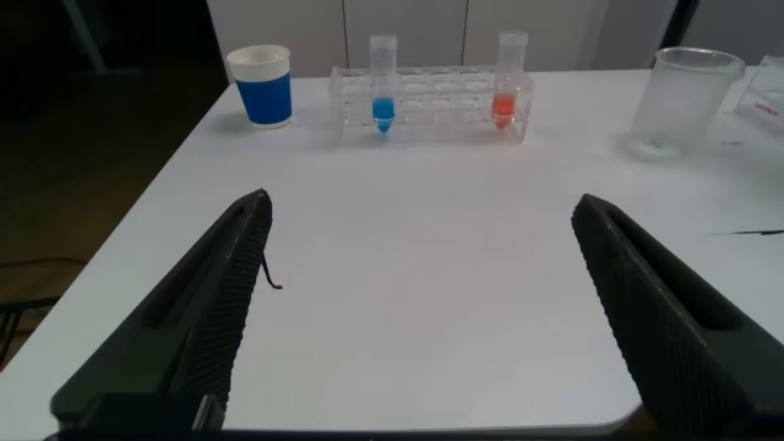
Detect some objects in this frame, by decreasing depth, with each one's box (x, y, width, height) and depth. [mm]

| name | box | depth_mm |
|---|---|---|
| blue and white paper cup | [227, 45, 65, 84] | 482 |
| clear plastic box | [330, 66, 204, 79] | 474 |
| test tube with blue liquid | [370, 34, 27, 100] | 454 |
| test tube with red liquid | [491, 32, 37, 98] | 439 |
| clear plastic beaker | [628, 48, 117, 109] | 408 |

